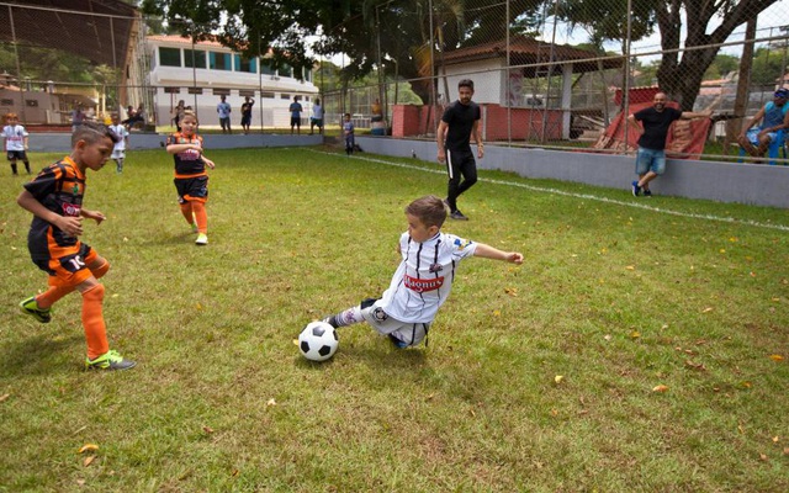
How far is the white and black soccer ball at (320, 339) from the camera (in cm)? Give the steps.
Endpoints: (318, 320), (318, 362)
True span ~ 28.3 cm
Span in the image = 362 - 320 = 42 px
Focal length ~ 540 px
Distance from the camera = focal length * true span / span in the image = 540 * 28.3 / 42 = 363.9 cm
